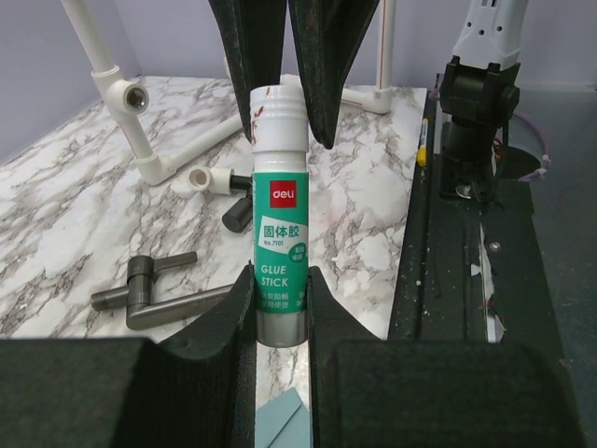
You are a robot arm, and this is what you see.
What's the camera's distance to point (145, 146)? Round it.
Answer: Around 52 cm.
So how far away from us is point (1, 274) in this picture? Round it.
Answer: Around 45 cm.
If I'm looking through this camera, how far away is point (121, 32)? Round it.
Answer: Around 89 cm.
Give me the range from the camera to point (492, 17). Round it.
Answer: Around 39 cm.
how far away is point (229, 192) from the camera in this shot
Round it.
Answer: Around 52 cm.
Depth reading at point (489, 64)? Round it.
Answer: Around 42 cm.
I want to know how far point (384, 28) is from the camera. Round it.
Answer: Around 56 cm.
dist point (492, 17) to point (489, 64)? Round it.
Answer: Around 5 cm.
